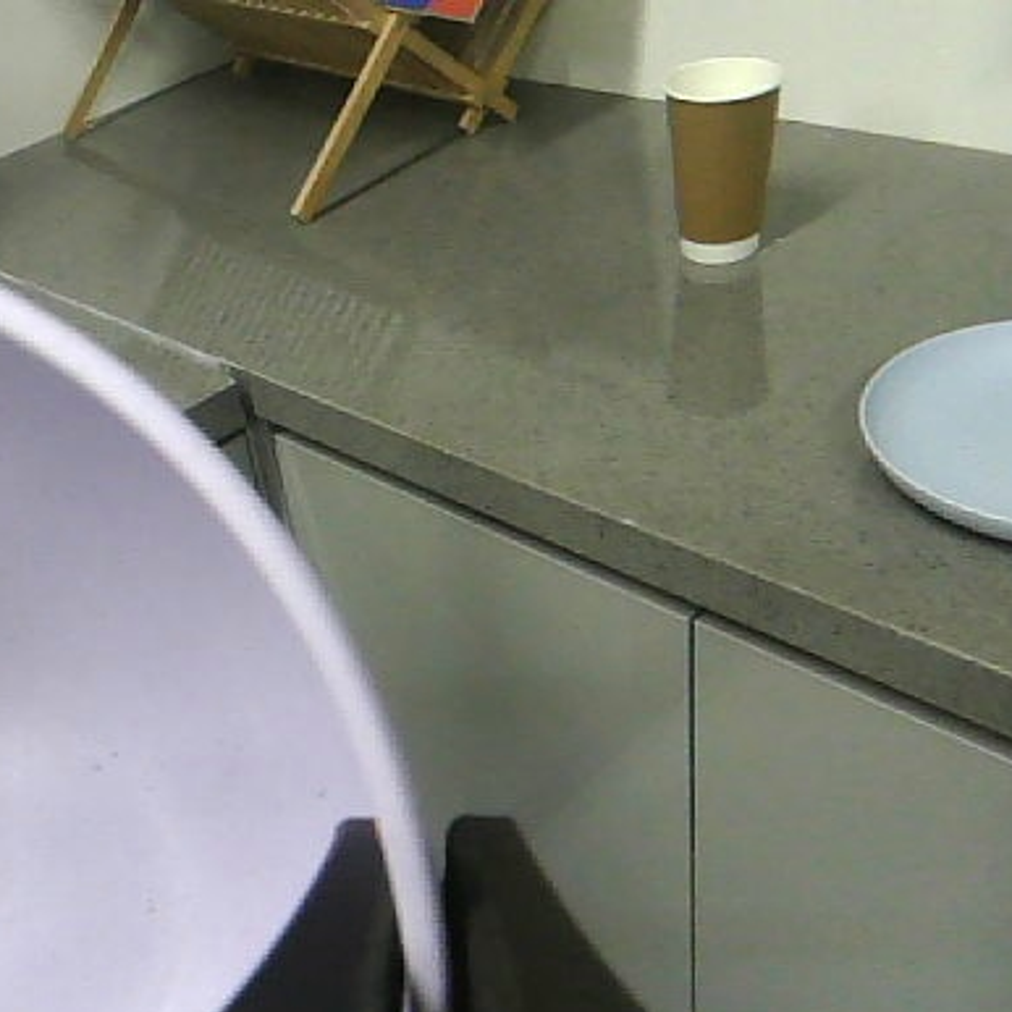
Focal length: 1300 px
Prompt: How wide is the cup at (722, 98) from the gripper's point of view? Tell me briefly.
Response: Around 68 millimeters across.

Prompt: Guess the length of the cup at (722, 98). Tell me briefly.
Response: Probably 149 millimeters.

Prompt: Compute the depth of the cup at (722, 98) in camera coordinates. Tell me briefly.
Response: Its depth is about 996 millimeters.

